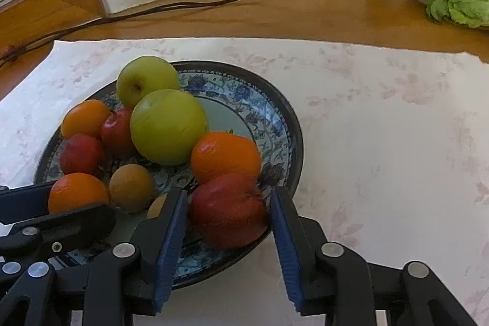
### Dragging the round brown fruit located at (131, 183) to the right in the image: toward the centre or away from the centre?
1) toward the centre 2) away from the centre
1) toward the centre

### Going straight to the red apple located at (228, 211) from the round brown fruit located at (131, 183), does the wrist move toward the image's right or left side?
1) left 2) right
2) right

